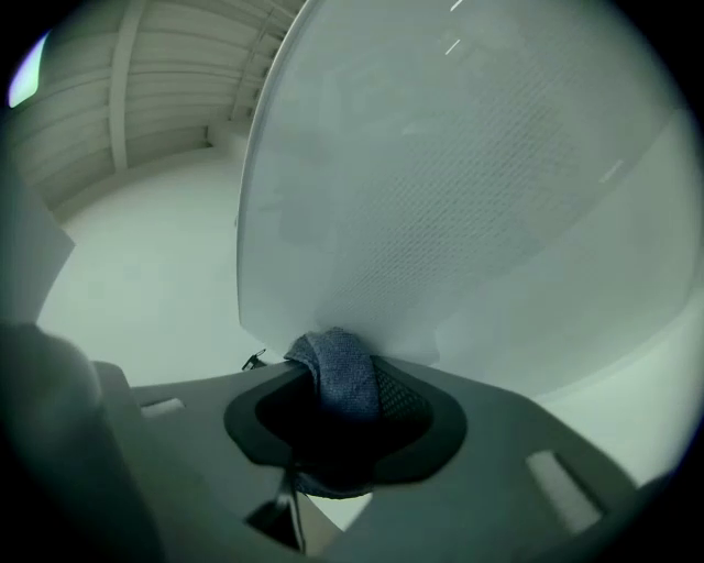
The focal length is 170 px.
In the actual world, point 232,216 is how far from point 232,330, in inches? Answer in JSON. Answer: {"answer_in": 27.5}
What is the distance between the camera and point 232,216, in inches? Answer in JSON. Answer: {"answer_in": 33.8}
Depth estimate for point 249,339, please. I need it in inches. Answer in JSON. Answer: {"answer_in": 23.9}
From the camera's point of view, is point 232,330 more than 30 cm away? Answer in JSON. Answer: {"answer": true}
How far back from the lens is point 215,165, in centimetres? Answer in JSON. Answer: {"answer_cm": 97.6}
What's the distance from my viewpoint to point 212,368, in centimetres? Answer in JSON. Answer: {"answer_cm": 47.4}
